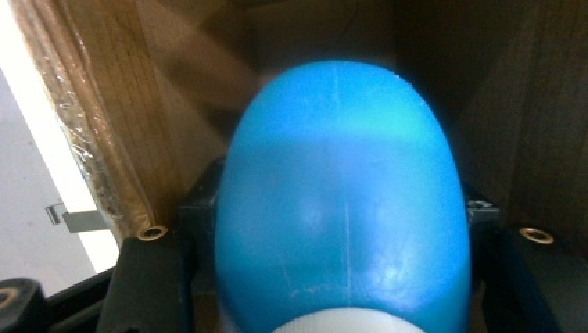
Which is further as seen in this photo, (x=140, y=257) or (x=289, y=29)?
(x=289, y=29)

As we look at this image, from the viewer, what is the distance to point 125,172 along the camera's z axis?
0.062m

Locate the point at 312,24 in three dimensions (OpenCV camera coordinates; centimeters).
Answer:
(1.2, -8.9, 18.8)

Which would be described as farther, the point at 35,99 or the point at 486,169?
the point at 35,99

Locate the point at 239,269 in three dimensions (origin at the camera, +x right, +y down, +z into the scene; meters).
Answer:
(-0.013, 0.024, 0.071)

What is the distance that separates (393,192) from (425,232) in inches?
0.45

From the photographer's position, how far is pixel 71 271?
3.759ft

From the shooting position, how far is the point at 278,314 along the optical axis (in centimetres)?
6.6

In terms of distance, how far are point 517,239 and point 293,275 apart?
0.168ft

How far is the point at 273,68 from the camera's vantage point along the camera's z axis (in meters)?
0.198

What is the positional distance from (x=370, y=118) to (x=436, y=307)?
0.150 ft

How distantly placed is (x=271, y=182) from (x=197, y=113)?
33 millimetres

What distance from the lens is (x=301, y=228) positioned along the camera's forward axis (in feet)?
0.223

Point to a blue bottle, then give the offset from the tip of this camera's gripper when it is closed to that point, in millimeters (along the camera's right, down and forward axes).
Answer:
(343,201), offset (2, 1, -45)

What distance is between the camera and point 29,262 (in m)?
1.145

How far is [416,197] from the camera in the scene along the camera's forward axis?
0.070 meters

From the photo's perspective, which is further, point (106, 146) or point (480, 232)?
point (480, 232)

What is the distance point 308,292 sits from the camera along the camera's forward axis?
0.065m
